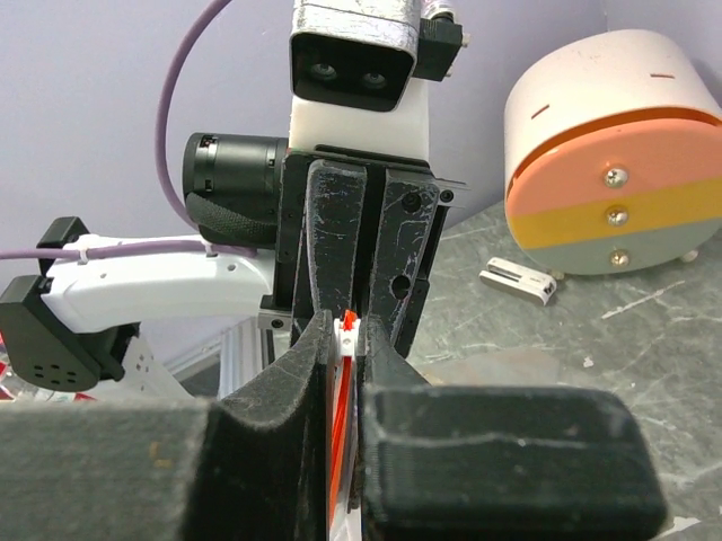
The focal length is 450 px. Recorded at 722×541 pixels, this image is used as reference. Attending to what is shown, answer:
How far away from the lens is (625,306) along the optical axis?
1.826 feet

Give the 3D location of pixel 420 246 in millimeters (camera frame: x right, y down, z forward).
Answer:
(20, -8, 173)

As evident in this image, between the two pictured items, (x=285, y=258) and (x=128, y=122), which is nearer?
(x=285, y=258)

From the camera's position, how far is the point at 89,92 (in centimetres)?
55.6

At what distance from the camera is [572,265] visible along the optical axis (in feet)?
1.879

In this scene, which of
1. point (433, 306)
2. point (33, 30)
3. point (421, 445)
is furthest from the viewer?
point (433, 306)

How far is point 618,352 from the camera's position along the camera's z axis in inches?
20.73

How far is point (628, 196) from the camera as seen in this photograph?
0.450 m

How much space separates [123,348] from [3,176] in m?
0.389

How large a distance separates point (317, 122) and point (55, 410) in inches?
6.27

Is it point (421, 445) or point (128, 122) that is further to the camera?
point (128, 122)

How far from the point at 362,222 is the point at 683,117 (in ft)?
1.258

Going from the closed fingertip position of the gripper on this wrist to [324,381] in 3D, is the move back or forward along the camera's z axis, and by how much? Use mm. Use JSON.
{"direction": "back", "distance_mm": 62}

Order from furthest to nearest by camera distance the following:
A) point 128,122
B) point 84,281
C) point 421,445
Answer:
point 128,122, point 84,281, point 421,445

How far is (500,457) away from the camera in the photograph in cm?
3.1

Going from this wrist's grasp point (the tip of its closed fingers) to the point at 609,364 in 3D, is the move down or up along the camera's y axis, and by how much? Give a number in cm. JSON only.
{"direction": "down", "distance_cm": 9.9}

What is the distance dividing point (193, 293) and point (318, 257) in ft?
0.587

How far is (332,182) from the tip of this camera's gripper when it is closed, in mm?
52

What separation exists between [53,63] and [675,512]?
0.831 m

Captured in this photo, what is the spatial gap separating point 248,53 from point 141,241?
1.136 feet

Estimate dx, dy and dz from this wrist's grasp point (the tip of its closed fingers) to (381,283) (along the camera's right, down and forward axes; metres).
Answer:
(0.008, -0.011, 0.023)

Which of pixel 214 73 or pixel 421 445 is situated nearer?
pixel 421 445

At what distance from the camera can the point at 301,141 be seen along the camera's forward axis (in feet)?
0.590

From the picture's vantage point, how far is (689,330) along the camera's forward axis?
0.505 m

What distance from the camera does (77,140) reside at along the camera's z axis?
0.586 metres

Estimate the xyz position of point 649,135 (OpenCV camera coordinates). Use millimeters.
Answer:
(251, -118, 394)

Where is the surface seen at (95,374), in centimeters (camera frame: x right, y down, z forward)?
(-22.4, 8.8, 35.9)
